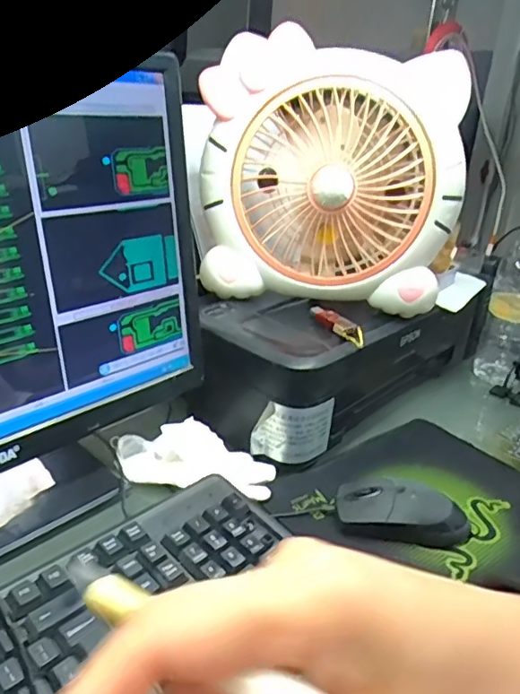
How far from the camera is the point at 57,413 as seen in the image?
444 millimetres

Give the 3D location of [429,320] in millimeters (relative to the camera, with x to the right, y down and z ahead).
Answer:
(258, -40, 847)

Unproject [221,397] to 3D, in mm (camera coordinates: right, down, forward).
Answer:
(-39, 52, 567)

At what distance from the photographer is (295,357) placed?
0.51 metres

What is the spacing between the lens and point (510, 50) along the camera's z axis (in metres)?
1.75

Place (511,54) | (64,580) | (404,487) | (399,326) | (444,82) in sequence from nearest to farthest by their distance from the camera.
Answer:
1. (64,580)
2. (404,487)
3. (444,82)
4. (399,326)
5. (511,54)

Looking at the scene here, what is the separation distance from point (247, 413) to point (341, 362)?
0.10 m

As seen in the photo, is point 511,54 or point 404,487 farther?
point 511,54

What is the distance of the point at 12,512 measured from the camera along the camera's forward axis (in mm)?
462

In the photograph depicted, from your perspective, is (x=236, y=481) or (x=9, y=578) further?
(x=236, y=481)

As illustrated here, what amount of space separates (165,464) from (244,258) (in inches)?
8.93

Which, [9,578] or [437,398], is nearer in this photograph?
[9,578]

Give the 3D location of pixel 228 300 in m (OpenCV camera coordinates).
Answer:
(-0.035, -0.051, 0.612)

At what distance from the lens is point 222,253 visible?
23.35 inches

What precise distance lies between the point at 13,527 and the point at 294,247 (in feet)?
1.34

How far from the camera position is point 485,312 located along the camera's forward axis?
0.77 m

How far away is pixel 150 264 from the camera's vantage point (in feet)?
1.61

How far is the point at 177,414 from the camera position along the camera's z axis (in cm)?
63.5

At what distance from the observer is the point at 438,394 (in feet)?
2.60

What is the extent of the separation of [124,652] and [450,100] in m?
0.55

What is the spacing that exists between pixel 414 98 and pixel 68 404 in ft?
1.43

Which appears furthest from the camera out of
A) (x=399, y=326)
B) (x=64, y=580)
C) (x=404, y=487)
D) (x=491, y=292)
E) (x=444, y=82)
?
(x=491, y=292)

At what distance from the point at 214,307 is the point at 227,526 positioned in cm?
24.4
